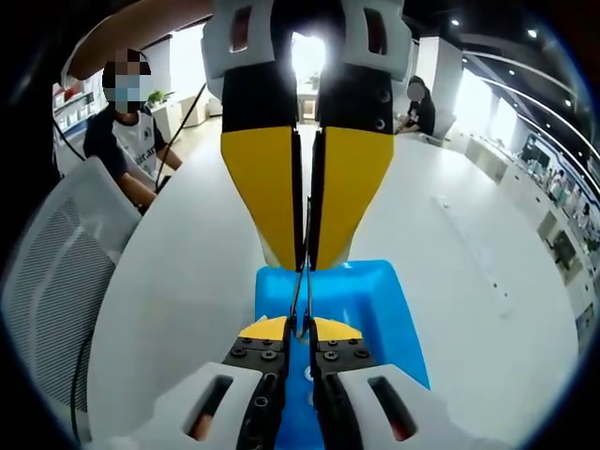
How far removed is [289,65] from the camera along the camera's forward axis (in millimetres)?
43

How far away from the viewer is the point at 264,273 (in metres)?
0.15

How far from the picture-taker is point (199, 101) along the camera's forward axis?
3.00m

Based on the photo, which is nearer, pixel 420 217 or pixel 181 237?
pixel 181 237

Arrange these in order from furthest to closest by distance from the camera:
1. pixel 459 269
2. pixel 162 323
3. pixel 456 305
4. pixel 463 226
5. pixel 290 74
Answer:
pixel 463 226 > pixel 459 269 > pixel 456 305 > pixel 162 323 > pixel 290 74

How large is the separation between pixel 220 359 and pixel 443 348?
231mm

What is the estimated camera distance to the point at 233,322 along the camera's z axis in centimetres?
17.1

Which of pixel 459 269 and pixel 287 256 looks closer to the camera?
pixel 287 256

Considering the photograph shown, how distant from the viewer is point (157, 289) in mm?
182

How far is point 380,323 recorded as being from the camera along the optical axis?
0.542 feet

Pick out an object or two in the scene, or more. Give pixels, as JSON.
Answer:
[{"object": "tweezers", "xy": [302, 273]}]

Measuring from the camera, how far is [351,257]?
0.784ft

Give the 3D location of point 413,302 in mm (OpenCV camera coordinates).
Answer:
(130, 84, 193)

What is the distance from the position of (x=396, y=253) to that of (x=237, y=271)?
203 millimetres

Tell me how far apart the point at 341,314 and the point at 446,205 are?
1.141 feet

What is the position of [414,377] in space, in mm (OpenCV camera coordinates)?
(86, 113, 101)

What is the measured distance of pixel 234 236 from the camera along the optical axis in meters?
0.25

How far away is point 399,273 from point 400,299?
0.09 metres
